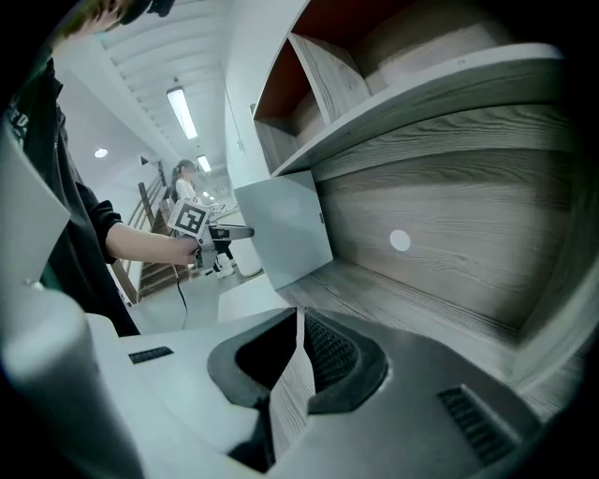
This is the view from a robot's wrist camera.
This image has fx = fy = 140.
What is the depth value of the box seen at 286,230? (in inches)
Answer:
16.6 inches.
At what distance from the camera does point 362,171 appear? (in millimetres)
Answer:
About 292 millimetres.
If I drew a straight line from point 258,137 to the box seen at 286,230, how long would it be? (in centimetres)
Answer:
roughly 32.1 centimetres
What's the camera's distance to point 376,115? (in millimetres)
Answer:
About 123 millimetres.
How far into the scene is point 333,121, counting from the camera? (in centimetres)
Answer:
It's 15.8 centimetres away.
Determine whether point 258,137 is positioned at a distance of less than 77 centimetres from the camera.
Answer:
yes
